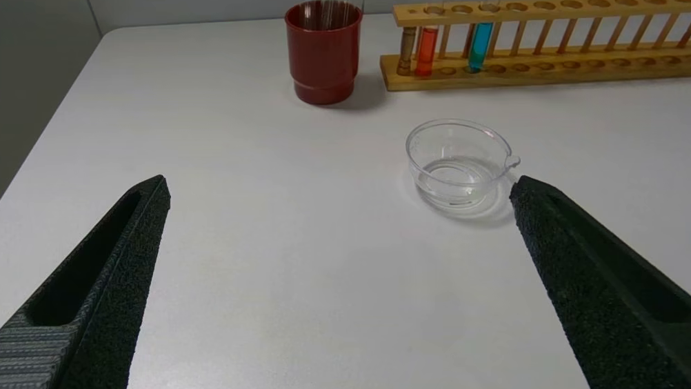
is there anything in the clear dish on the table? no, the clear dish looks empty.
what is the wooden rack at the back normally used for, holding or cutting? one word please holding
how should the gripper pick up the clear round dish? gently, by its sides, without squeezing hard
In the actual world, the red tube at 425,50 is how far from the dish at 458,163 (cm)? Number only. 15.8
